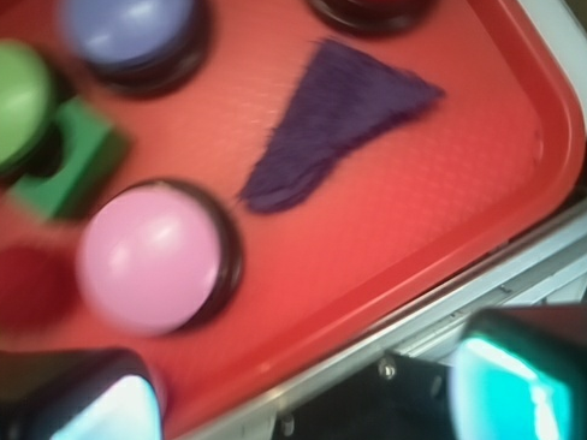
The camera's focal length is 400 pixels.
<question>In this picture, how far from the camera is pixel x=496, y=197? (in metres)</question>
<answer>It's 0.230 metres away.</answer>
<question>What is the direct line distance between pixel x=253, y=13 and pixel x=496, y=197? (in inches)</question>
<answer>7.2 inches</answer>
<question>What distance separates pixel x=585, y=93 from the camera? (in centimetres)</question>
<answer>23.6 centimetres.</answer>
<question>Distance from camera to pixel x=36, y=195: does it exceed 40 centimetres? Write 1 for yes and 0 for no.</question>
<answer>0</answer>
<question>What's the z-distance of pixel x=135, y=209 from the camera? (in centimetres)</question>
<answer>Looks like 20.6 centimetres.</answer>
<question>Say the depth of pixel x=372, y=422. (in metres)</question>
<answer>About 0.197 metres.</answer>
